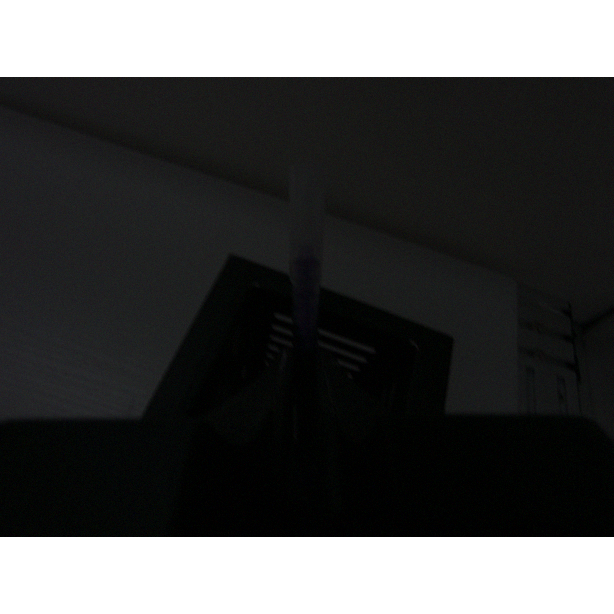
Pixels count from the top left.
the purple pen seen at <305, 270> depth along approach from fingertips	1.7 cm
